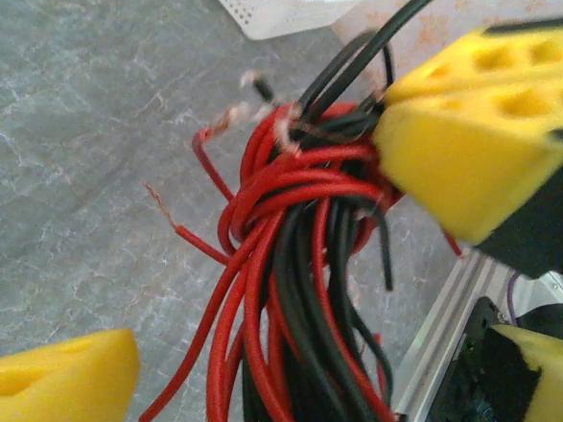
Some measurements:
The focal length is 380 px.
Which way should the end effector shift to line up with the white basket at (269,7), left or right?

left

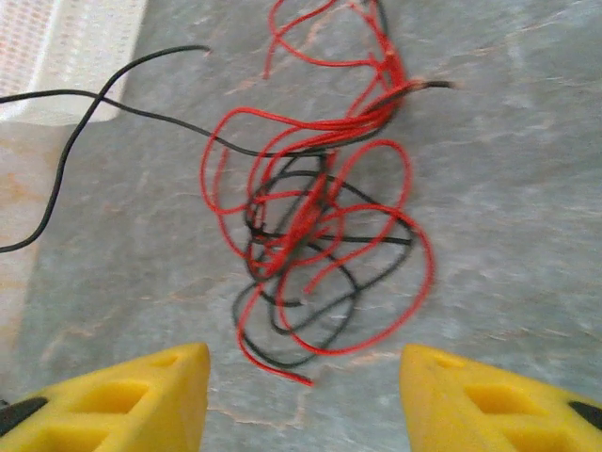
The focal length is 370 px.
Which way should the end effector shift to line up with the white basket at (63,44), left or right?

left

